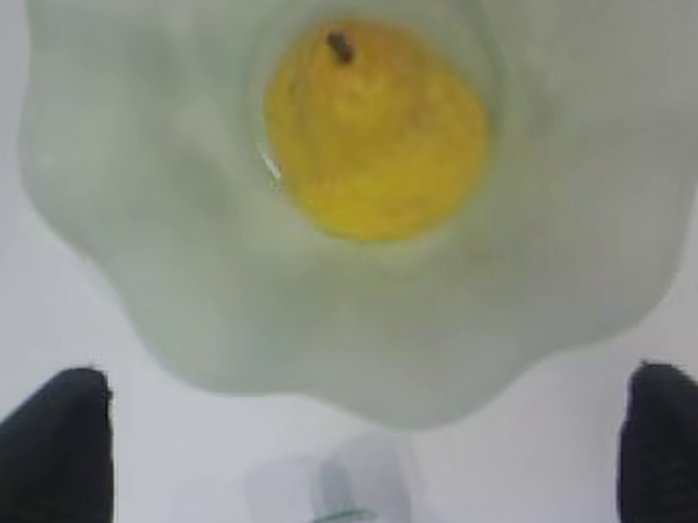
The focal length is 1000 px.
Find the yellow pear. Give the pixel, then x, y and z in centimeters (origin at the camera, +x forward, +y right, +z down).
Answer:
(377,127), at (30.5, 0.9, -4.1)

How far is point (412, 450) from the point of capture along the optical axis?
350 mm

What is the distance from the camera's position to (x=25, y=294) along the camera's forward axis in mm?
352

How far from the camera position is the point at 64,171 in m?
0.344

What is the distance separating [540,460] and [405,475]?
4.6 cm

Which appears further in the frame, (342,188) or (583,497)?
(583,497)

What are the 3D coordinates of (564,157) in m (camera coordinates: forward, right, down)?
(0.346, 0.075, -0.036)

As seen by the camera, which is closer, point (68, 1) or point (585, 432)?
point (68, 1)

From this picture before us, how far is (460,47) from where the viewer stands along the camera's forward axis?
351 millimetres

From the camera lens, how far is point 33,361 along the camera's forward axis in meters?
0.353

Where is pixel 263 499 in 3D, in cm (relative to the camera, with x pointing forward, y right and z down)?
(35.0, -2.9, 8.1)

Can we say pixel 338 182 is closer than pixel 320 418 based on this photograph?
Yes

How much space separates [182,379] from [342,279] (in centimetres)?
6.5

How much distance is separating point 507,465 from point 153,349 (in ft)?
0.419

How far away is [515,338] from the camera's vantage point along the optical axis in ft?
1.144

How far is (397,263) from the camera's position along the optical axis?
35.1 centimetres

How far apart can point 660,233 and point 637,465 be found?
0.249 m

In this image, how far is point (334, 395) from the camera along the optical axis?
35.0 cm

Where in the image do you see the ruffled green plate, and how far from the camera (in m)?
(145,230), 0.349 m
